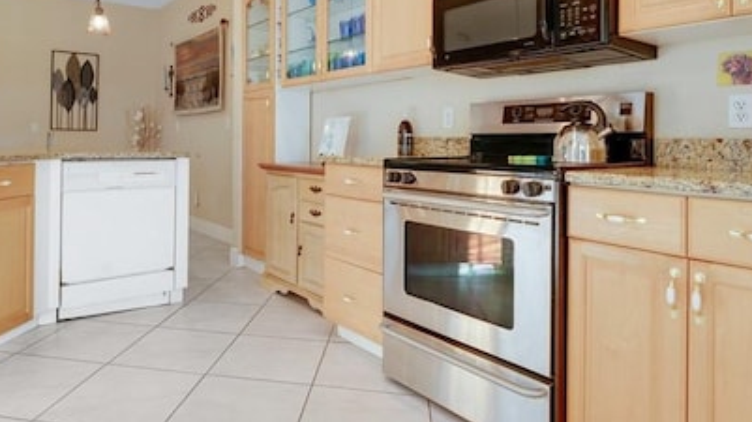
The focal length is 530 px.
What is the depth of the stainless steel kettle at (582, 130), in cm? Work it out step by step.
Endpoints: (581, 102), (581, 166)
True size ≈ 23.3 cm
Size in pixels = 166 - 102 = 64 px
Distance = focal length · true size / size in pixels = 530 · 23.3 / 64 = 193.0 cm
